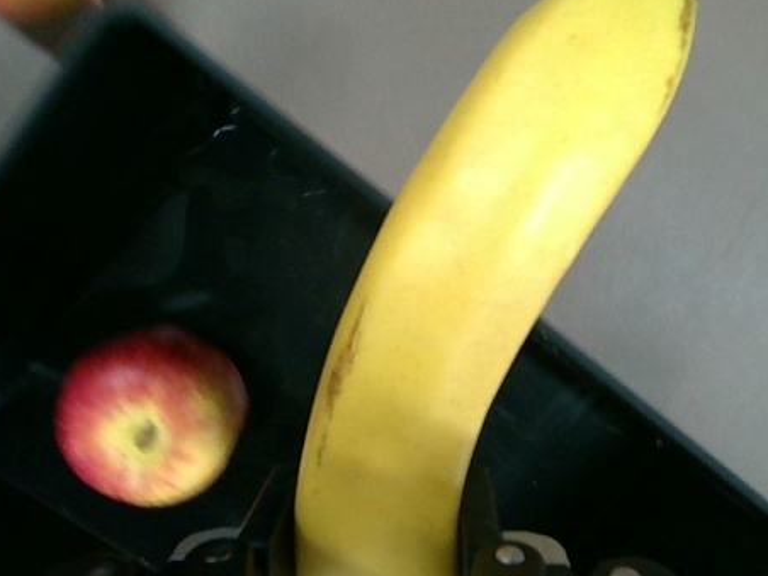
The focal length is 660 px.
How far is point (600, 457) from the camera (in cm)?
35.0
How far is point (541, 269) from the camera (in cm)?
12.4
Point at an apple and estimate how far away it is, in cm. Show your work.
Pixel: (150, 413)
Endpoints: (66, 380), (233, 451)
Apparent size = sqrt((233 - 66)^2 + (451 - 380)^2) = 181 px
True size ≈ 7.1 cm
Depth = focal length * true size / apparent size = 660 * 7.1 / 181 = 25.9 cm
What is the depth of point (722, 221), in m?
0.331
